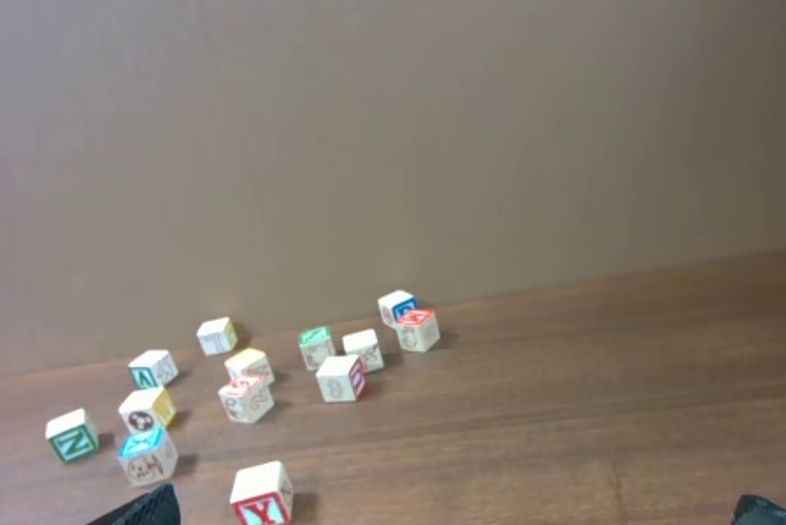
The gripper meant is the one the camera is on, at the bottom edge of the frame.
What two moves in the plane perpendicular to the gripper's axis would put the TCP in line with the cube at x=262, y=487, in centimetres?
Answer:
12.6 centimetres to the left, 18.4 centimetres down
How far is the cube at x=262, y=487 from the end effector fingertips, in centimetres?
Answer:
30.9 centimetres
